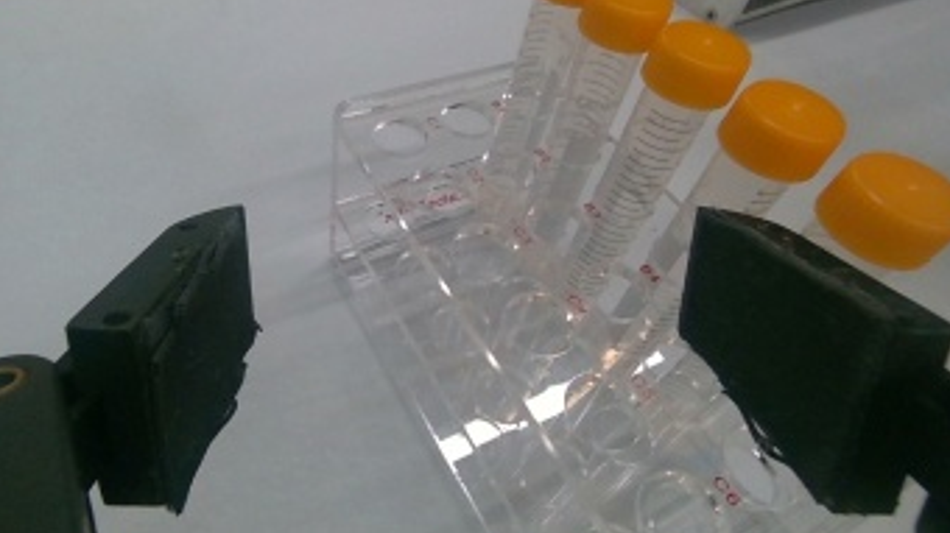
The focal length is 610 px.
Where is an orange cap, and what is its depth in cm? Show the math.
Location: (892, 207)
Opposite edges: (848, 166), (934, 252)
Apparent span = sqrt((934 - 848)**2 + (252 - 166)**2) = 122 px
Physical span ~ 2.2 cm
Distance from the camera = focal length * physical span / apparent span = 610 * 2.2 / 122 = 11.0 cm
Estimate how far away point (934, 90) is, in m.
0.364
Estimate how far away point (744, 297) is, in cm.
8.5
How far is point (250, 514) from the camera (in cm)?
17.4
